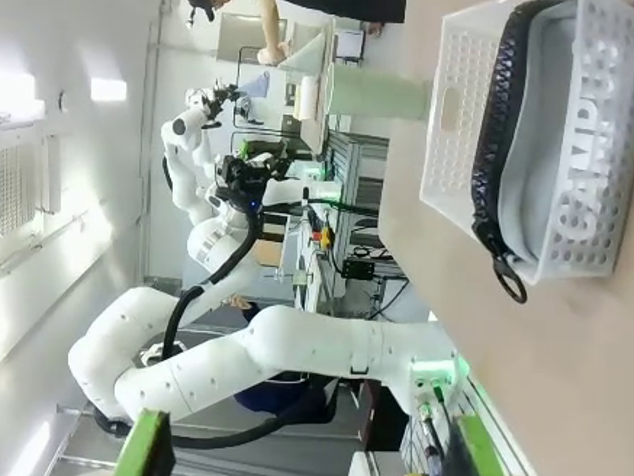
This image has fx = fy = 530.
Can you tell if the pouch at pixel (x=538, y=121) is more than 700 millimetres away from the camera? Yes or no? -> no
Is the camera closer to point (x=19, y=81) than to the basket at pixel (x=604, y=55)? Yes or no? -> no
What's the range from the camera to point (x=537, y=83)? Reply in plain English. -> Estimated at 348 millimetres.
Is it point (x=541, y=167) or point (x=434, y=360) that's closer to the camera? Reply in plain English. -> Point (x=541, y=167) is the nearer one.
